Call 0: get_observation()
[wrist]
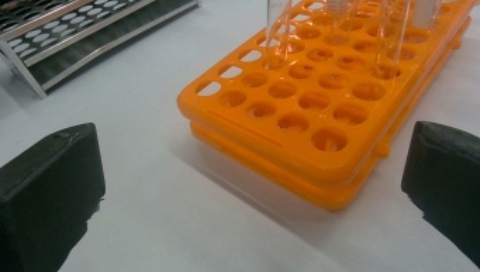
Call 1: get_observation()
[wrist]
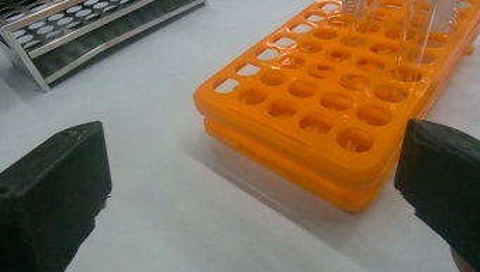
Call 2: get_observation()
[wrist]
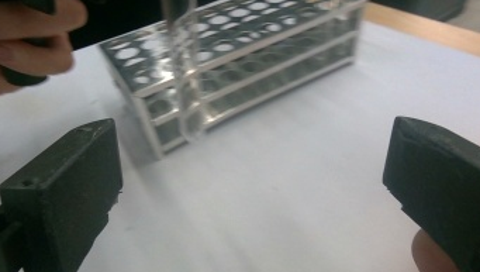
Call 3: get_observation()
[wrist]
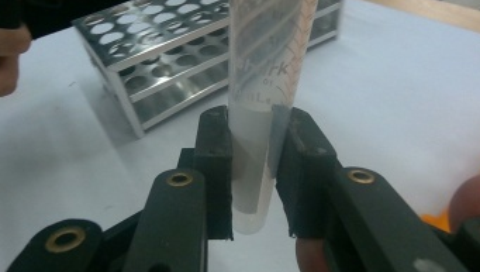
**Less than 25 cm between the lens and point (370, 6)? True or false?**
false

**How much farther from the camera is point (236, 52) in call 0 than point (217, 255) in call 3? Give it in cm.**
4.7 cm

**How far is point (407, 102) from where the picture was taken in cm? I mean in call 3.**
approximately 26.3 cm

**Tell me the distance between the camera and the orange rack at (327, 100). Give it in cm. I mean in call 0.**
approximately 18.2 cm

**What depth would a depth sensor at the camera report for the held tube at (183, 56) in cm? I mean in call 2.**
approximately 14.4 cm

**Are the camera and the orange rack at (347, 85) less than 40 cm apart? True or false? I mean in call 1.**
true

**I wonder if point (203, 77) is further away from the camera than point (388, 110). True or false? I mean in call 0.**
true

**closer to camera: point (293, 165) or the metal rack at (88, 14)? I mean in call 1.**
point (293, 165)

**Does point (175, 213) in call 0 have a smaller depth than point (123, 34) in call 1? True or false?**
true

